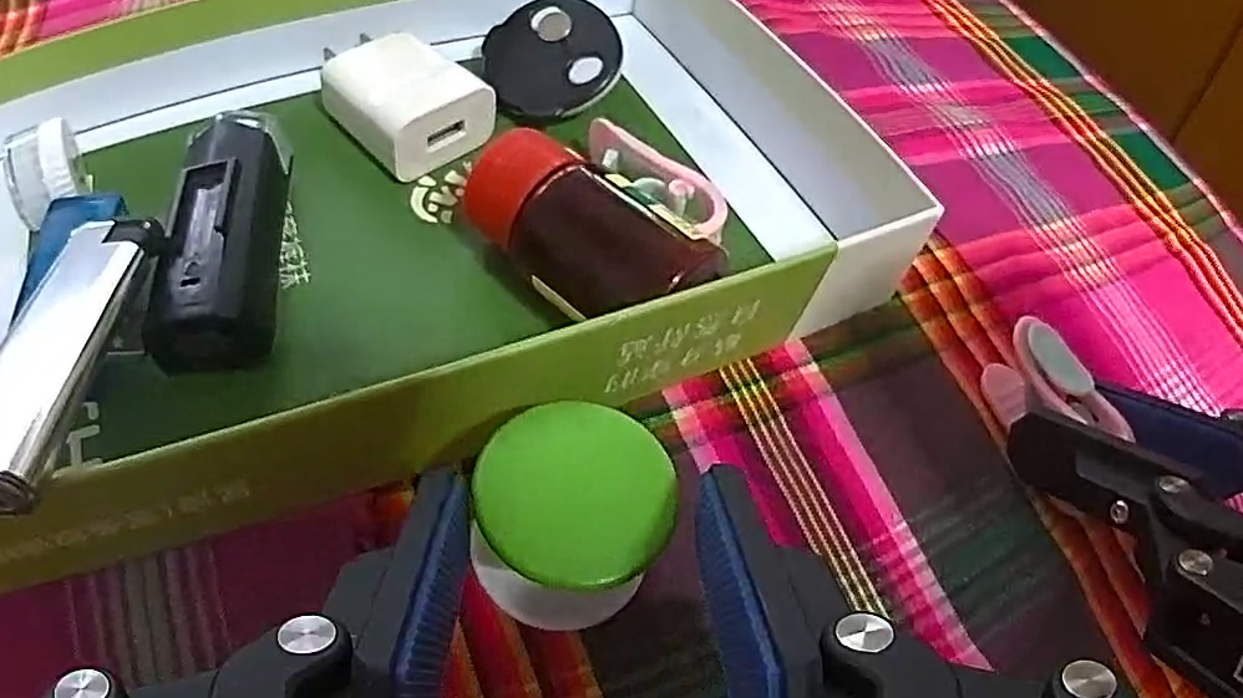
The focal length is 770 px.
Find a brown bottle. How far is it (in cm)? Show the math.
Location: (588, 244)
Edges: (548, 298), (619, 188)
Apparent span = √((619 − 548)² + (298 − 188)²) = 131 px
True span ≈ 2.7 cm
Distance from the camera = focal length × true span ÷ apparent span = 770 × 2.7 ÷ 131 = 15.9 cm
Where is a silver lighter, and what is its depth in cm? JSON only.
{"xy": [0, 446], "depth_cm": 9.0}
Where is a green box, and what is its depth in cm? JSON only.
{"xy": [810, 182], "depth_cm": 20.6}
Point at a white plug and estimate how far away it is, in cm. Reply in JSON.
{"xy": [415, 108], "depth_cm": 18.5}
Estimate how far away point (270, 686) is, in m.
0.068
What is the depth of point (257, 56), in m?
0.211
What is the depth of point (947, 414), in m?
0.171
